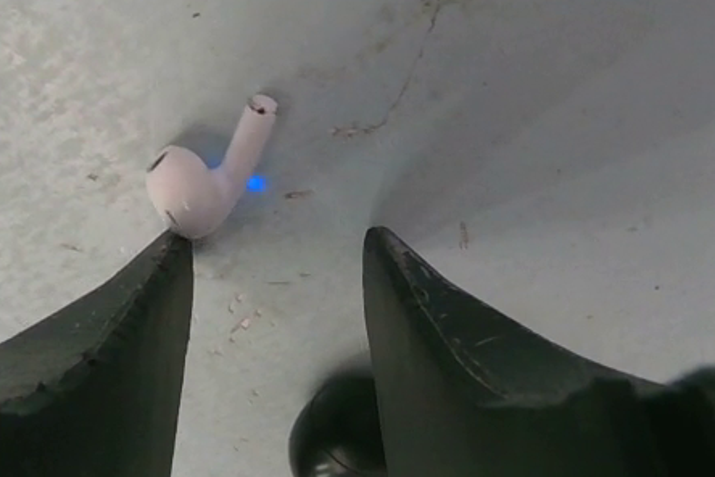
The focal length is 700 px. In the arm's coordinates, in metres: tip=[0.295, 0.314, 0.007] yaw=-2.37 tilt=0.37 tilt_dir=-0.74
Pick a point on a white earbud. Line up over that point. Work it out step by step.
White earbud: pixel (194, 186)
Spot straight below the gripper: (274, 238)
Gap right in the image ≈ -0.016 m
Gap up in the image ≈ 0.015 m
Image right, in the arm's axes = (cos(yaw), sin(yaw)) = (cos(-2.37), sin(-2.37)) = (-0.717, -0.697)
Image up, in the arm's axes = (-sin(yaw), cos(yaw)) = (0.697, -0.717)
Move = gap right × image right + gap up × image up = -0.016 × (-0.717, -0.697) + 0.015 × (0.697, -0.717) = (0.022, 0.000) m
Goal = tip + move = (0.295, 0.314) + (0.022, 0.000) = (0.317, 0.314) m
Distance to move = √(0.022² + 0.000²) = 0.022 m
Lined up to begin with (within 0.02 m)? 0.022 ≥ 0.02, so no
